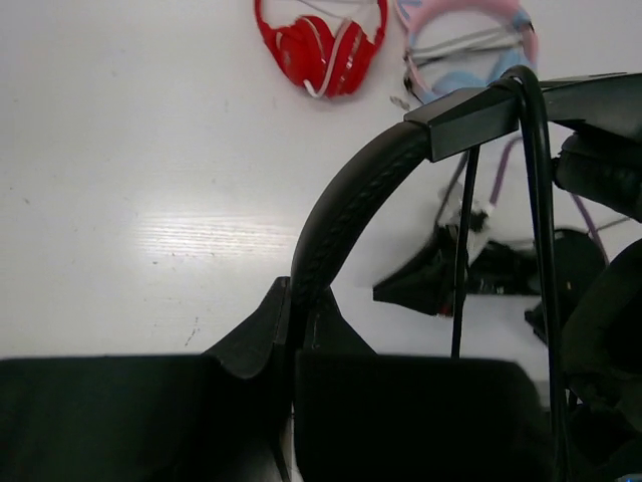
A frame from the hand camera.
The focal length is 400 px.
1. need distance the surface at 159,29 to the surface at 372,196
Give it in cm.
About 55.6 cm, straight-line.
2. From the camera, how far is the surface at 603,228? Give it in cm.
Close to 55.8 cm.
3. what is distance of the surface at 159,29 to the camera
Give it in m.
Around 0.528 m.
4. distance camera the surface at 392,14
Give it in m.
Somewhere near 0.547 m.
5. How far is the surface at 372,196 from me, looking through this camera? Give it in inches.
It's about 4.2 in away.
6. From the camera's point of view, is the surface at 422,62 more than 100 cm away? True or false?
false
